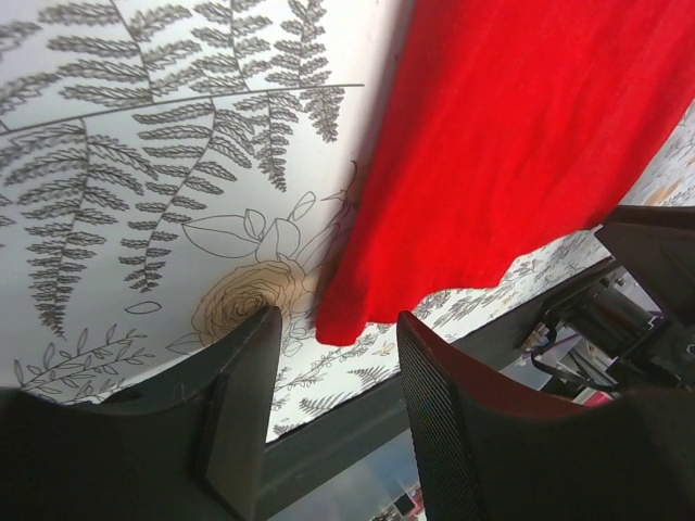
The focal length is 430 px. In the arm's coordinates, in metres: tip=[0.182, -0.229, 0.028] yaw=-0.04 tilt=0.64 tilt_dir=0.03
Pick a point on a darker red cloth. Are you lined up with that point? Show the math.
Darker red cloth: pixel (532, 107)
Going straight down, the gripper lands at: (311, 289)
Gap right in the picture ≈ 0.097 m
Gap up in the picture ≈ 0.045 m
Picture right, in the arm's axes = (cos(yaw), sin(yaw)) = (cos(-0.04), sin(-0.04)) = (0.999, -0.040)
Picture up, in the arm's axes = (-sin(yaw), cos(yaw)) = (0.040, 0.999)
Move = gap right · picture right + gap up · picture up = 0.097 · (0.999, -0.040) + 0.045 · (0.040, 0.999) = (0.099, 0.041) m
Goal = tip + move = (0.182, -0.229) + (0.099, 0.041) = (0.281, -0.188) m
Length of the move = √(0.099² + 0.041²) = 0.107 m
Lined up (within 0.02 m)? 0.107 ≥ 0.02, so no
